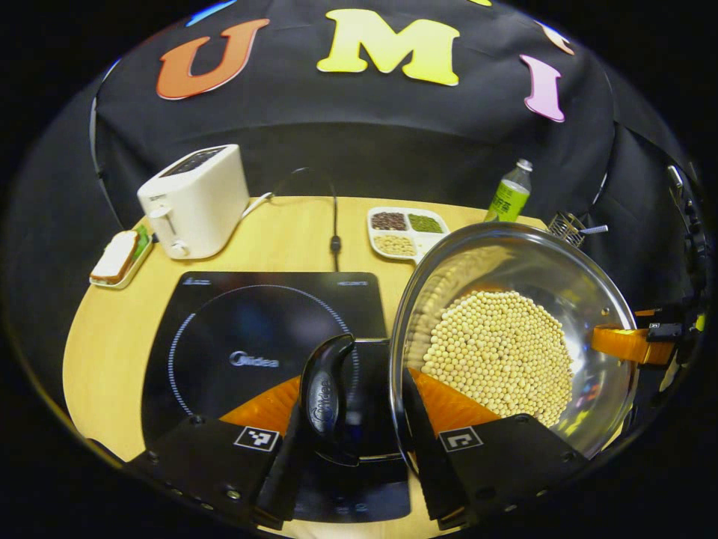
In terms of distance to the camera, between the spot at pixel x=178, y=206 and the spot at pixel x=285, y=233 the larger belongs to the spot at pixel x=285, y=233.
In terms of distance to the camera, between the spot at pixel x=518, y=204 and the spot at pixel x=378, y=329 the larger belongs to the spot at pixel x=518, y=204.
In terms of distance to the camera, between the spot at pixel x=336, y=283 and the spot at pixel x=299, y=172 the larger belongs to the spot at pixel x=299, y=172.
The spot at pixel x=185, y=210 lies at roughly 268 mm from the camera.
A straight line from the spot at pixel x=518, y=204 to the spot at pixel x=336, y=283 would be 353 mm long.
